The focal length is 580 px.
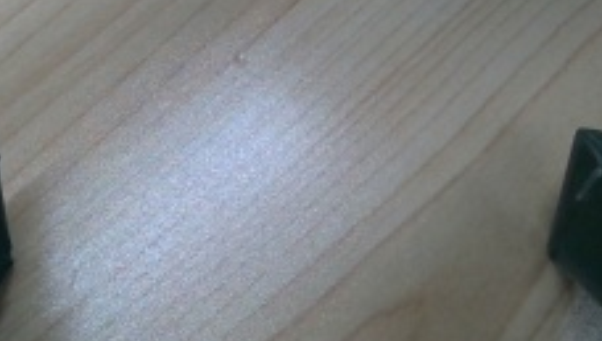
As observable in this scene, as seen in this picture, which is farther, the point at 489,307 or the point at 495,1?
the point at 495,1

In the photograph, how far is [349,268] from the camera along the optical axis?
9.8 centimetres

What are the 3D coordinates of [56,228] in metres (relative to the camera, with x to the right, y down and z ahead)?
(-0.042, 0.010, 0.094)

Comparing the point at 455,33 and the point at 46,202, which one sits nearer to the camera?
the point at 46,202

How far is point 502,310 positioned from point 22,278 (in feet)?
0.26

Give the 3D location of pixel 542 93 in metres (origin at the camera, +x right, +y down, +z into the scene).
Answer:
(0.046, -0.015, 0.115)

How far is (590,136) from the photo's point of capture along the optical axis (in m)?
0.08

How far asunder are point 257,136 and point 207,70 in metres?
0.02

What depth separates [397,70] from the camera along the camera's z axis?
0.374ft

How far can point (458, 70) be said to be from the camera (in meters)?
0.12

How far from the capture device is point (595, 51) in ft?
0.40

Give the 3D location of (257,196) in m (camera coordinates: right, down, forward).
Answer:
(-0.008, 0.005, 0.101)

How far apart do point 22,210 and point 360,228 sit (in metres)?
0.06

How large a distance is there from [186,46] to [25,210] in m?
0.04

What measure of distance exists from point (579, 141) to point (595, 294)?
0.02 meters

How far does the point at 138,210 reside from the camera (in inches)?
3.83

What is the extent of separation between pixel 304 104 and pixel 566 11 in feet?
0.20

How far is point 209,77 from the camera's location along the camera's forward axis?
10.9cm

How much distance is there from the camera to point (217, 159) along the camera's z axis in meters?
0.10

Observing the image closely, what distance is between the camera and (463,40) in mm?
118

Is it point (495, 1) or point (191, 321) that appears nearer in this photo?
point (191, 321)
